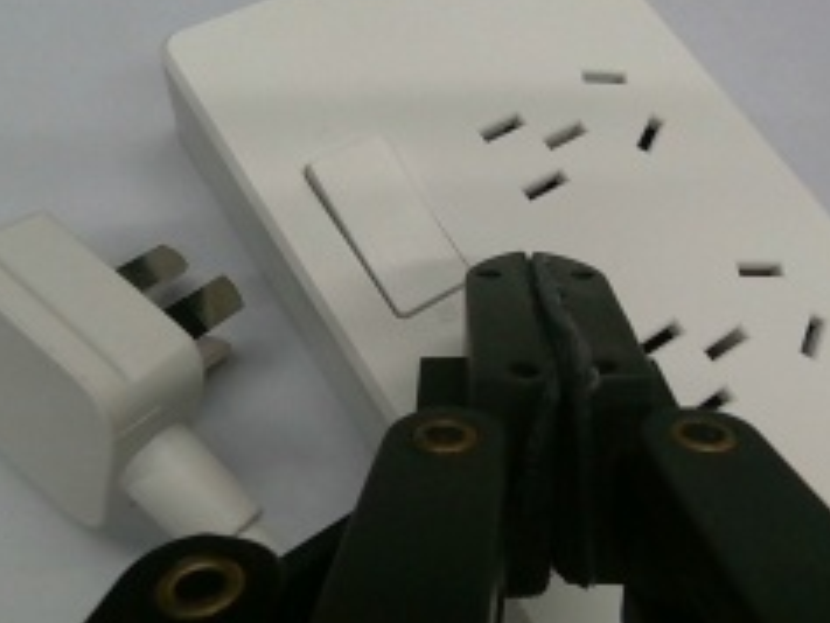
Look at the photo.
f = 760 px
Someone sharing the camera's viewpoint is told to glance toward the white plug. With 12 o'clock straight ahead, should they glance nearer 9 o'clock or 3 o'clock?

9 o'clock

Is a rightward sweep from the image centre the one that risks meeting the white plug?

no

Tearing strips off a print of this image starting at its top, which of the rocker switch or the white plug is torn away first?

the rocker switch

